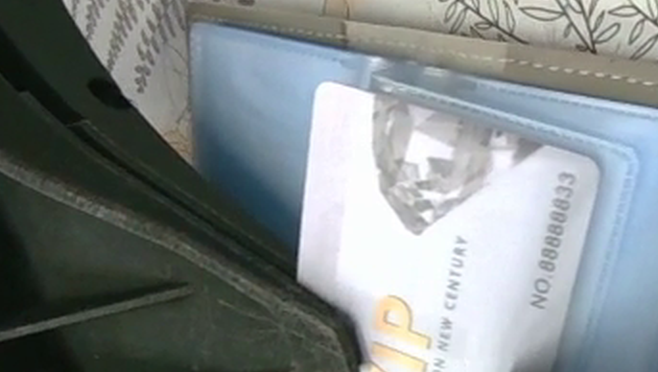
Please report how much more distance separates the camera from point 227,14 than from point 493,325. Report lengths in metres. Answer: About 0.090 meters
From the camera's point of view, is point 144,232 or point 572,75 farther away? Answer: Point 144,232
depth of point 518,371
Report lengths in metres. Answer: About 0.137 meters
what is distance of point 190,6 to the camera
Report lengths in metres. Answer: About 0.248 meters
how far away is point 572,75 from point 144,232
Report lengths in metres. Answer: About 0.085 meters
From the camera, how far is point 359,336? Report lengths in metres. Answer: About 0.163 meters
